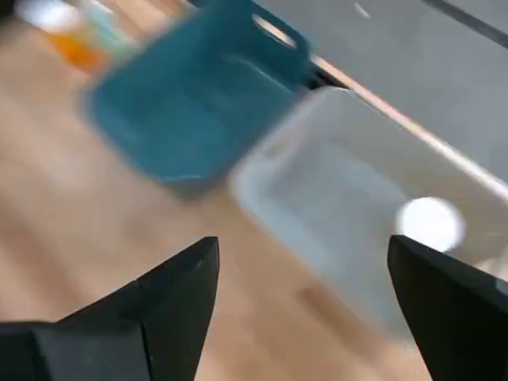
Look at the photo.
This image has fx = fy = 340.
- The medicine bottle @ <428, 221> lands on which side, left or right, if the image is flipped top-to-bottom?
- right
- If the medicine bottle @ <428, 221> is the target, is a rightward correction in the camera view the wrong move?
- no
